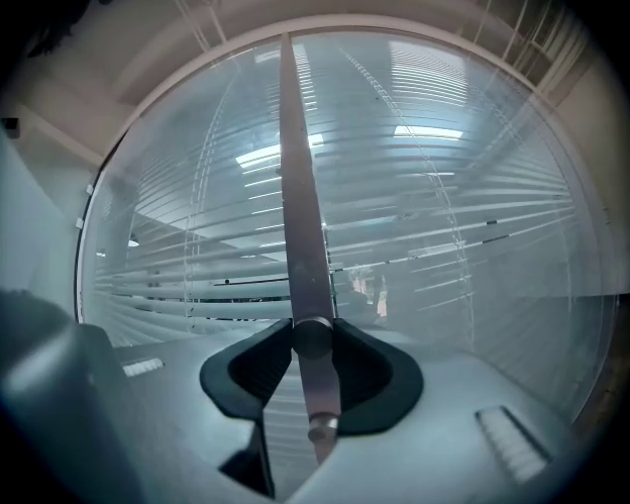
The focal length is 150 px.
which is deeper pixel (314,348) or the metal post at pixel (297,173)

The metal post at pixel (297,173), I'd say.

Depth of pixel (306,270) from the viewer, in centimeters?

Roughly 11.2 cm from the viewpoint.

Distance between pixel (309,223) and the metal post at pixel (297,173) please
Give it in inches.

My estimate is 1.9 in.

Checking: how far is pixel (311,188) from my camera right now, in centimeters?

11.9 cm.

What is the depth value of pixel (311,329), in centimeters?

Roughly 10.0 cm.

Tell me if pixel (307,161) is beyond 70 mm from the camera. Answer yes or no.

Yes.

